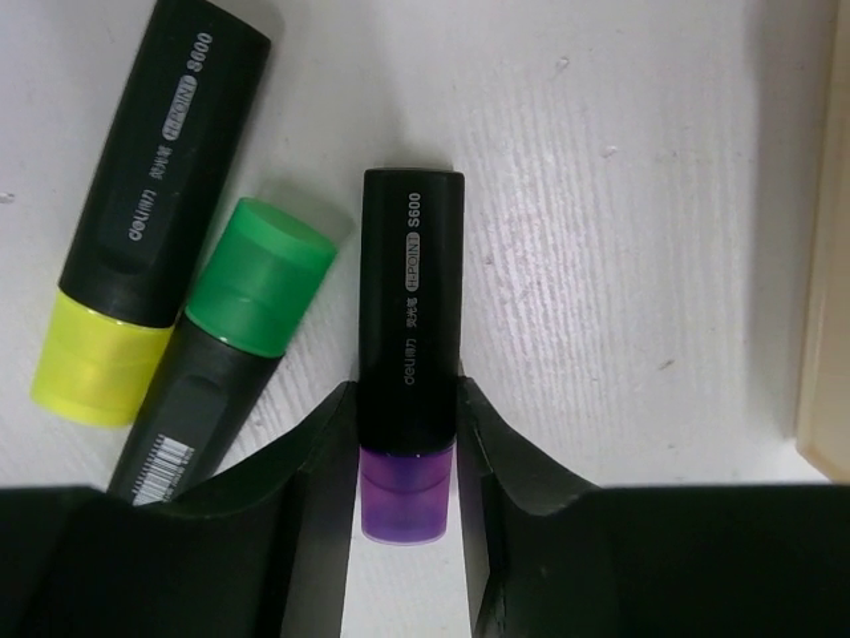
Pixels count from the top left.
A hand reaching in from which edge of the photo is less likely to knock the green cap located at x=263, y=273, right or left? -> Right.
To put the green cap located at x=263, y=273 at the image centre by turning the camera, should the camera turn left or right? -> Left.
